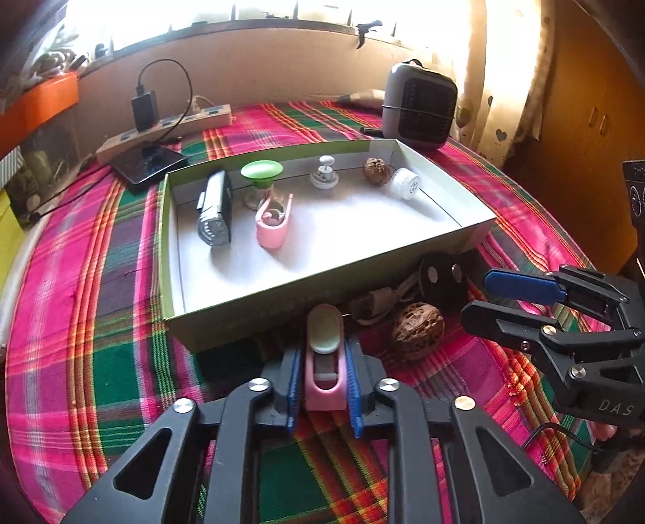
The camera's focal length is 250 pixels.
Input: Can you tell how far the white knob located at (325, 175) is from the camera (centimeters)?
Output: about 20.6 centimeters
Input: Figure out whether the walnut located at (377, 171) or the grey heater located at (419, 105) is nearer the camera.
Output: the walnut
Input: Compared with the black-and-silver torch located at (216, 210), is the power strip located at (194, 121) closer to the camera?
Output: no
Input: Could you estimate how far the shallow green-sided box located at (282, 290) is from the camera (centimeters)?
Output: about 10.7 centimeters
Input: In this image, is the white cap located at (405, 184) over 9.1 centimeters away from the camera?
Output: yes
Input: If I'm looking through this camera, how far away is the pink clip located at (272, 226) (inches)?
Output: about 6.4 inches
